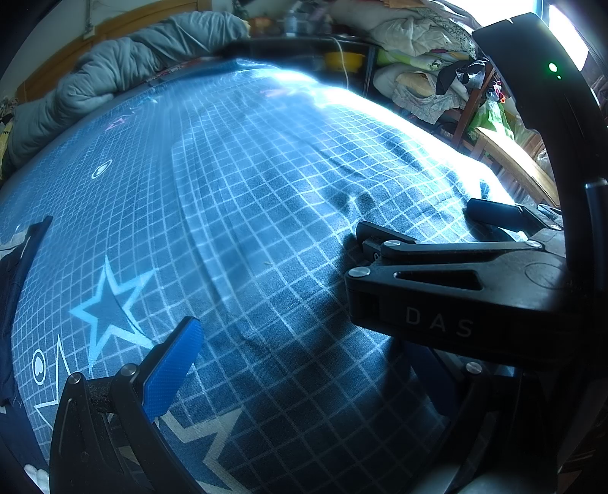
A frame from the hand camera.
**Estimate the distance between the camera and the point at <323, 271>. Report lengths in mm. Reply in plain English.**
The camera is 128 mm from the point at <323, 271>.

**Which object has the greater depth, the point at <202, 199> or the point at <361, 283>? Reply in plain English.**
Looks like the point at <202, 199>.

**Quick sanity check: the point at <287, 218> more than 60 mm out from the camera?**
yes

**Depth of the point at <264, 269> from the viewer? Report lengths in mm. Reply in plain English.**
It's 129 mm away.

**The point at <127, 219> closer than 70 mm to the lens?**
no

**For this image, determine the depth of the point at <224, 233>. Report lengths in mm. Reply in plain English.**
About 144 mm from the camera.

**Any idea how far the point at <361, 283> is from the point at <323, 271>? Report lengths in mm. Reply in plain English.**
Just about 53 mm.

